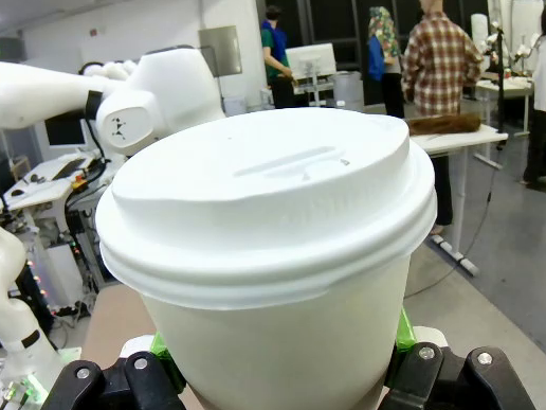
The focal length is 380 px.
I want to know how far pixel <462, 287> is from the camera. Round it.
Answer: approx. 7 feet
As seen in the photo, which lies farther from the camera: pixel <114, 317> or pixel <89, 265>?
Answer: pixel <89, 265>
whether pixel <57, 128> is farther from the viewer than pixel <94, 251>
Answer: yes
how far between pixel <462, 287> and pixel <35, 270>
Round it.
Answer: approx. 9 feet
